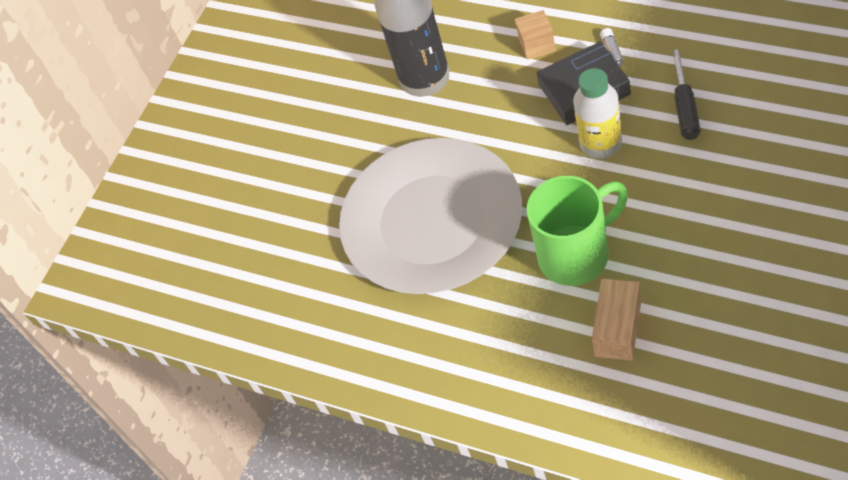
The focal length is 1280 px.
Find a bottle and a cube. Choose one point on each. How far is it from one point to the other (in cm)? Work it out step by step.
Bottle: at (597, 115), depth ≈ 136.0 cm
Cube: at (535, 34), depth ≈ 149.1 cm
Difference across the image ≈ 12.0 cm
Depth difference = 149.1 - 136.0 = 13.1 cm
Distance = sqrt(difference across the image^2 + depth difference^2) = sqrt(12.0^2 + 13.1^2) = 17.8 cm
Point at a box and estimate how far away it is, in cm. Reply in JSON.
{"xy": [567, 74], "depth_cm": 146.2}
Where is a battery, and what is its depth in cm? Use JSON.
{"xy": [612, 46], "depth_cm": 148.8}
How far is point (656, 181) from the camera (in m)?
1.394
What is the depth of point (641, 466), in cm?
122.6
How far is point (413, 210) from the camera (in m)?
1.430
